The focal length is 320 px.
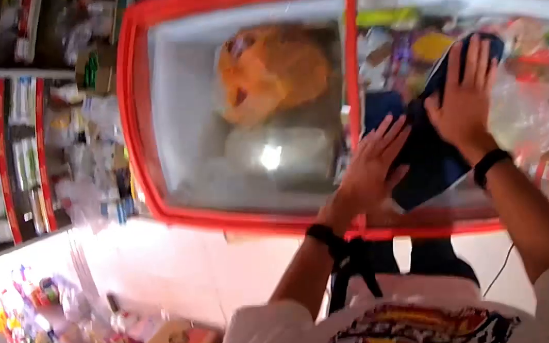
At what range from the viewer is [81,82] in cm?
153.9

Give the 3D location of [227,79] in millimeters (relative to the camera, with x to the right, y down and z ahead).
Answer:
(-135, -237, 821)

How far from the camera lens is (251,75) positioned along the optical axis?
76.2 centimetres

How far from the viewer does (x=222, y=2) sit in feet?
2.575

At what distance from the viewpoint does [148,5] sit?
74.2 cm

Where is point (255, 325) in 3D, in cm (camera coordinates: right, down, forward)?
(-4.2, 22.3, 42.8)

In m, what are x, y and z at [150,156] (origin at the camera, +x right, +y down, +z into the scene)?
(-0.340, -0.028, 0.810)

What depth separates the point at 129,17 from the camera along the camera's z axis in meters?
0.715

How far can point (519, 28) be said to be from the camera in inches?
19.63

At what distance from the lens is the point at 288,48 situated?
754mm

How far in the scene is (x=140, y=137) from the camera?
783mm

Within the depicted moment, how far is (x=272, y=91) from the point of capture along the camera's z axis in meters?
0.767
